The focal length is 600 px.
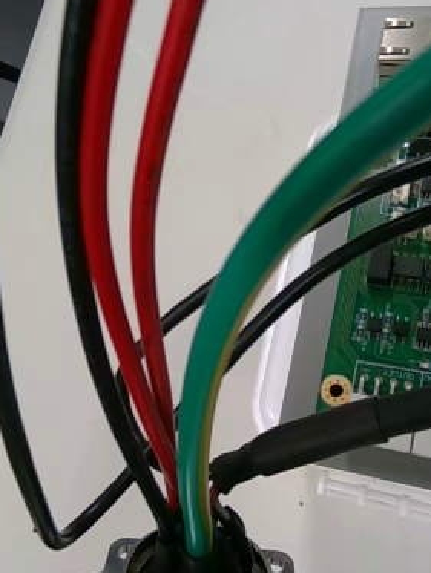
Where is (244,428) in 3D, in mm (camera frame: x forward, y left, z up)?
(322, -16, -77)

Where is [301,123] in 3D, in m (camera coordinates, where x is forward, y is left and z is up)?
(0.375, -0.052, 0.099)

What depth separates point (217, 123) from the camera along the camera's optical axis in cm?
38.9

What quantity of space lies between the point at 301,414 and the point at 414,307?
0.047 metres

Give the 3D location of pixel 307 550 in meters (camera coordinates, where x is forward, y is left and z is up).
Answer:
(0.294, -0.046, -0.133)

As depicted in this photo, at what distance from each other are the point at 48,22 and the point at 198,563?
45.0 cm

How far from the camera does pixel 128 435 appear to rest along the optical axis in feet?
0.287

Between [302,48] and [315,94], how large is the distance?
3.5cm

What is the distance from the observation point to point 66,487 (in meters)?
0.338

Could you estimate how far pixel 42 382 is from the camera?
36.3 cm

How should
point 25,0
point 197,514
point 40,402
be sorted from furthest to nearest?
point 25,0 > point 40,402 > point 197,514

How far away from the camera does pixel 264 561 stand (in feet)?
0.324

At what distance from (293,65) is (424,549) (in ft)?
0.951

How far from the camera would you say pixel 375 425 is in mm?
95

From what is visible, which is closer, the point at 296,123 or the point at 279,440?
the point at 279,440

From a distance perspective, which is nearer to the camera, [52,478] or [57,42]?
[52,478]

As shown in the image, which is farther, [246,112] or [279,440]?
[246,112]

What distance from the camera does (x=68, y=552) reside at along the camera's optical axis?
32.5 cm

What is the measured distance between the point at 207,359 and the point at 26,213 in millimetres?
364

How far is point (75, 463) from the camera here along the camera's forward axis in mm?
341

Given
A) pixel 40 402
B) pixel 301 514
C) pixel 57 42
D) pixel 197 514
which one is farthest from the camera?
pixel 57 42

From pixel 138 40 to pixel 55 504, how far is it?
31.0cm

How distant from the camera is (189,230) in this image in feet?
1.214
